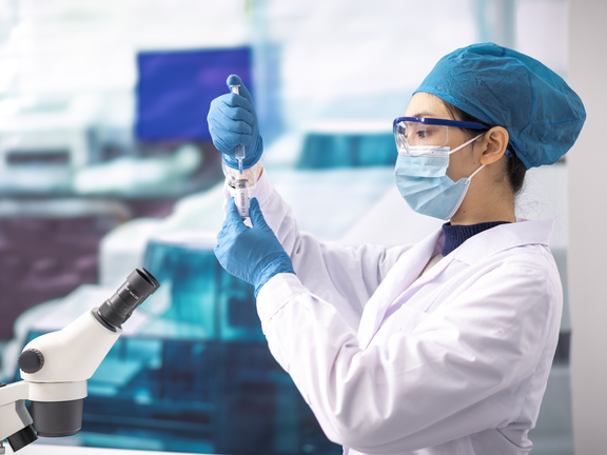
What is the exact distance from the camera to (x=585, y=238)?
1566mm

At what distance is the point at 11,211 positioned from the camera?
176 cm

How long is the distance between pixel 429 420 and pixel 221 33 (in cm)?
144

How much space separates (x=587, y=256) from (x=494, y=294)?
102 cm

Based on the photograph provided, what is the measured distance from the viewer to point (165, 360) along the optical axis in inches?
66.0

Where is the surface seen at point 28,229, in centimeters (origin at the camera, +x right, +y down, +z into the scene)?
(-104, 1, 175)

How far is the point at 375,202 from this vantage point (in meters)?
1.64

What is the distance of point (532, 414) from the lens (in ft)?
2.68

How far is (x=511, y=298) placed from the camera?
28.8 inches

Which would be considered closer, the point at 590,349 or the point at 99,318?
the point at 99,318

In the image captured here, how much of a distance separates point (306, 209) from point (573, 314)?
2.94 ft

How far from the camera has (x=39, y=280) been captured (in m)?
1.74

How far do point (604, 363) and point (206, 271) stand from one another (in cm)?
129

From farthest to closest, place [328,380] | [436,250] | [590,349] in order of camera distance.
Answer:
[590,349] → [436,250] → [328,380]

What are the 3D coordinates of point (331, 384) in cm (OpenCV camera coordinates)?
(4, 23, 70)

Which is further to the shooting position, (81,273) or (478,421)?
(81,273)

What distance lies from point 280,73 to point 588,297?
1214 millimetres

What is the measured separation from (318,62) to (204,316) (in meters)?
0.95

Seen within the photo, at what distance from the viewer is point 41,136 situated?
176 cm

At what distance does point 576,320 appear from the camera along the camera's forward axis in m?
1.57

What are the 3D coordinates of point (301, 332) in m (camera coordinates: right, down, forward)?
(0.00, 0.16, 0.74)

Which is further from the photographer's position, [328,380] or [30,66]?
[30,66]

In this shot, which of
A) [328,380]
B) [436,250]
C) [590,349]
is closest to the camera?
[328,380]
